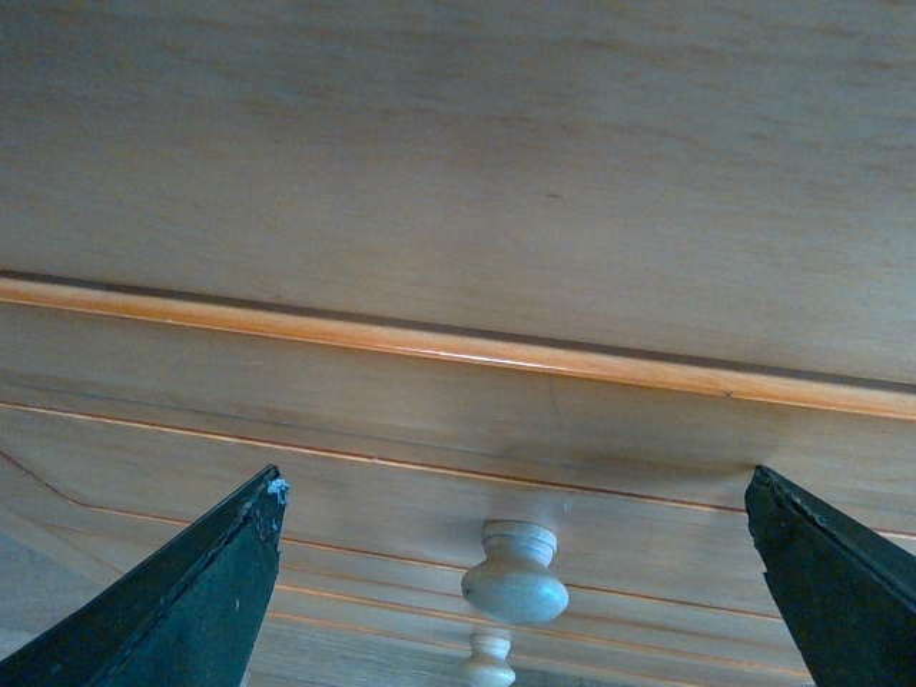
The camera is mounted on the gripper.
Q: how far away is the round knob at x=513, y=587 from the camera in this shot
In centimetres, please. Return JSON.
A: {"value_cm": 12.3}
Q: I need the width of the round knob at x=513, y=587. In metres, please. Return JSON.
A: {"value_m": 0.019}
